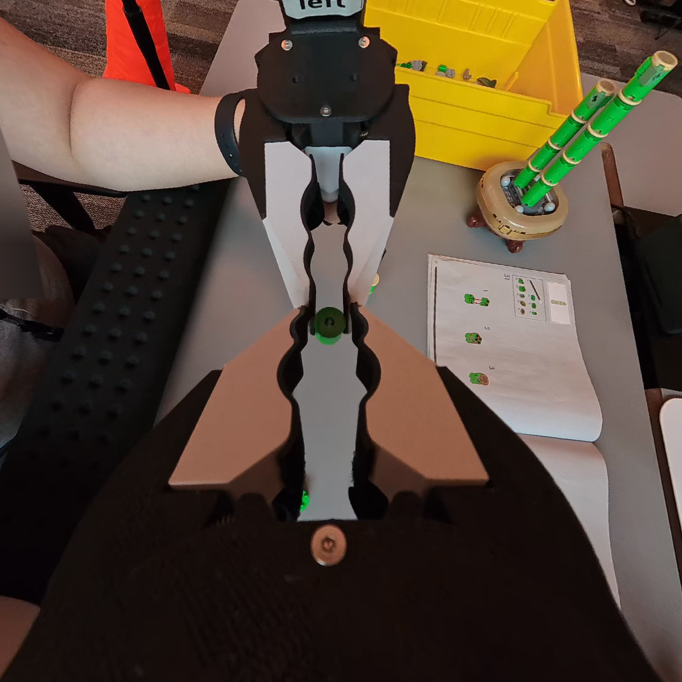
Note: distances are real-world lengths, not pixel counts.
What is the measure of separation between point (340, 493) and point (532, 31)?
0.633 meters

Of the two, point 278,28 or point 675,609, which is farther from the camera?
point 278,28

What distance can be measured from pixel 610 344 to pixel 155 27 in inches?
56.67

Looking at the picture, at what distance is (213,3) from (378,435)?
2346 mm

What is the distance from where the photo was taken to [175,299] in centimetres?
28.2

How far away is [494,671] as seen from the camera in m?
0.040

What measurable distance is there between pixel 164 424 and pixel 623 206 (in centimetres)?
59.9

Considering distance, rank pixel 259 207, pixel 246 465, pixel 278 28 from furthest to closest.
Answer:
1. pixel 278 28
2. pixel 259 207
3. pixel 246 465

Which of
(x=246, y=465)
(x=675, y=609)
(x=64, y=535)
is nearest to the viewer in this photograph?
(x=246, y=465)

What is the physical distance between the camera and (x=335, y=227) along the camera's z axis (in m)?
0.356

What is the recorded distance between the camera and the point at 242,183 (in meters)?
0.356

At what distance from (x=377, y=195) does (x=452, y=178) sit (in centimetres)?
31.4

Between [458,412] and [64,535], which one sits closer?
[458,412]

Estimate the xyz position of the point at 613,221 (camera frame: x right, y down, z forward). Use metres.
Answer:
(0.368, -0.162, 0.415)

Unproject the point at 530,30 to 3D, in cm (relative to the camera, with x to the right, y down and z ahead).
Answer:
(25.8, -42.4, 40.9)

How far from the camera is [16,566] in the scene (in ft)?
0.696

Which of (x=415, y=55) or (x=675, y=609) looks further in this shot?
(x=415, y=55)

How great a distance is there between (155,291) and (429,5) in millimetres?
514

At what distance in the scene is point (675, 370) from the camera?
359 millimetres

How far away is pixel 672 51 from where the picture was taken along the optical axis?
6.140 feet

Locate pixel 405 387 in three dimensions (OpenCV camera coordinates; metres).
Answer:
(0.019, 0.014, 0.088)

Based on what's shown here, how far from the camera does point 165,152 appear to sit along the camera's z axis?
0.866 ft

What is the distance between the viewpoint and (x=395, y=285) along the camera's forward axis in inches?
13.53
